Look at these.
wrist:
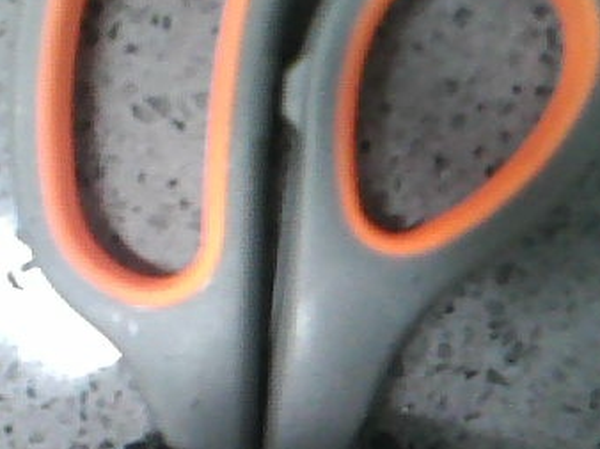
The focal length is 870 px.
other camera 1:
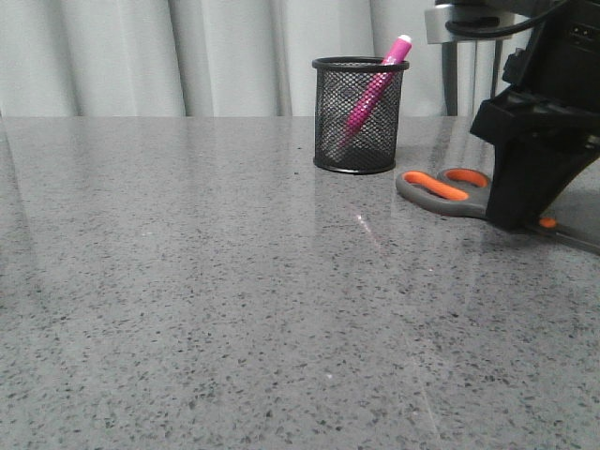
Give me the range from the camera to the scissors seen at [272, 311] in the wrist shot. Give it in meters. 0.12 metres.
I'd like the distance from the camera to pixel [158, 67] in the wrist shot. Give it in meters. 0.12 metres.
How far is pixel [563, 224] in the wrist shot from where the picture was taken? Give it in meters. 0.13 metres.
